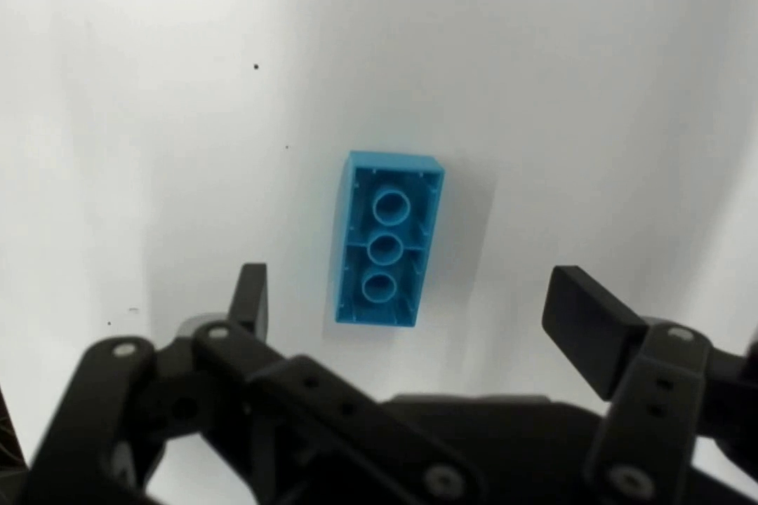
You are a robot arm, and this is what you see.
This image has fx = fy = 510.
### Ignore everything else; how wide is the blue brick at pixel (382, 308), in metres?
approximately 0.034 m

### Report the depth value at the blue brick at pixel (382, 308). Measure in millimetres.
approximately 209 mm

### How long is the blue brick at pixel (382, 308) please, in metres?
approximately 0.068 m

